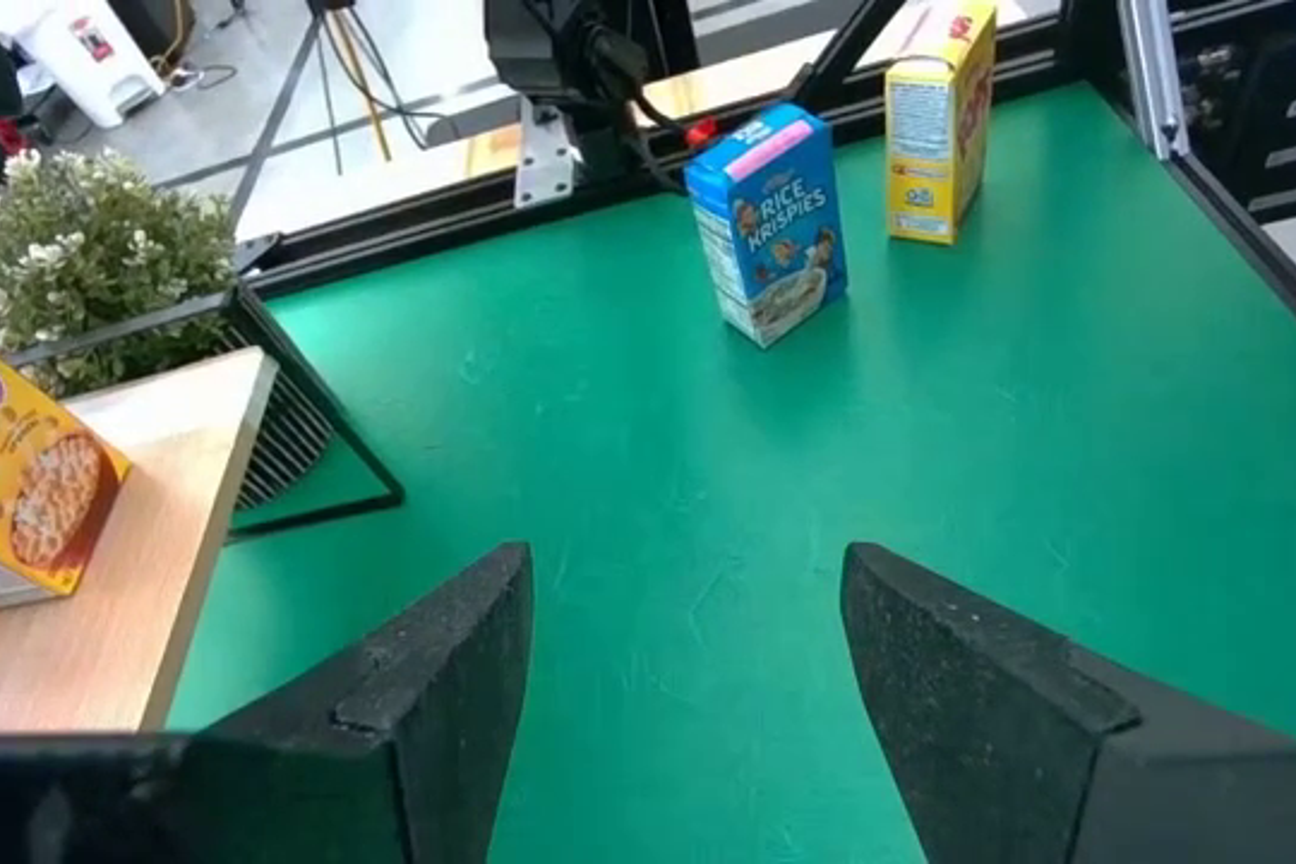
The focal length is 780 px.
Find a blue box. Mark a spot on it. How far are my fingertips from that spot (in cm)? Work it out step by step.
Where the fingertips would meet: at (691, 575), depth ≈ 11.0 cm
Blue box: at (764, 176), depth ≈ 41.3 cm
Forward = object depth - fingertip depth = 41.3 - 11.0 = 30.3 cm
Right of the fingertips ≈ 6.7 cm
Down from the fingertips ≈ -15.9 cm
Total distance = √(forward² + right² + down²) = √(30.3² + 6.7² + (-15.9)²) = 34.9 cm
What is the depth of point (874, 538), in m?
0.40
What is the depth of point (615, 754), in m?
0.37
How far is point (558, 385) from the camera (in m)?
0.53
